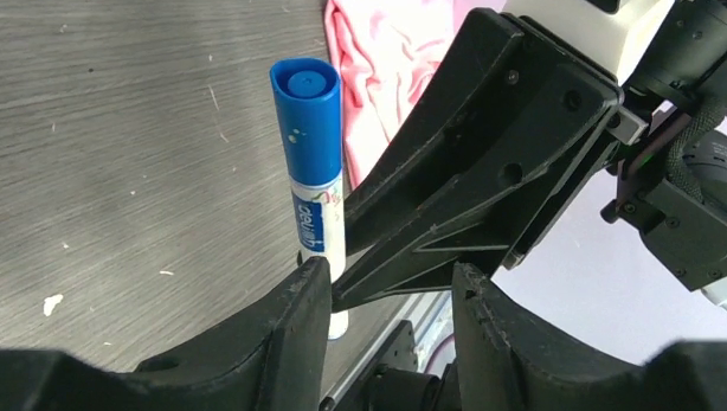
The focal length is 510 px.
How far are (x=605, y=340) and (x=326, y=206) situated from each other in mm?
701

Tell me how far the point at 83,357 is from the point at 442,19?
1.625 ft

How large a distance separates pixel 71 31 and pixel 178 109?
0.227 ft

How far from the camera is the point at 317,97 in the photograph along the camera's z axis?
0.382 ft

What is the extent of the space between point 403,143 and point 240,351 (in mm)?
133

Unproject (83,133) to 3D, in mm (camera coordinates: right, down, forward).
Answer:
(-137, -35, 259)

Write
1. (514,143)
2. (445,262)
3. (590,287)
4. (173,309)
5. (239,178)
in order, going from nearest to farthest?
1. (514,143)
2. (445,262)
3. (173,309)
4. (239,178)
5. (590,287)

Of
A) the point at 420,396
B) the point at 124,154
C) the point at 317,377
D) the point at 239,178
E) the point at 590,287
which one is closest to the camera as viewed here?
the point at 317,377

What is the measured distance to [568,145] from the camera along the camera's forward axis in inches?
6.80

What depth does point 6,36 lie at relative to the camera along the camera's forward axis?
0.750 ft

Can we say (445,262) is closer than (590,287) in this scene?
Yes

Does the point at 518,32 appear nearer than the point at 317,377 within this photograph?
No

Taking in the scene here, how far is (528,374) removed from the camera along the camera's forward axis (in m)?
0.07

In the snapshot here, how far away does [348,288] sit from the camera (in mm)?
182

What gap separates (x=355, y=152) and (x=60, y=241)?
0.27 meters

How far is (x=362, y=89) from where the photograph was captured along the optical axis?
0.47m

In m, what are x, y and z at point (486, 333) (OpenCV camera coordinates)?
(0.022, 0.023, 0.089)

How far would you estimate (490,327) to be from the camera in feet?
0.30

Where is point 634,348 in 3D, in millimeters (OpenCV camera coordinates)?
(385, 204, 699)

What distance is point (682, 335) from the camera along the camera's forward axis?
2.171 feet

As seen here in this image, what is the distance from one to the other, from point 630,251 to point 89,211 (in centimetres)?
63.2

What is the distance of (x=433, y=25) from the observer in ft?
1.88

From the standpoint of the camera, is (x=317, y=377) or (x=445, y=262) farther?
(x=445, y=262)
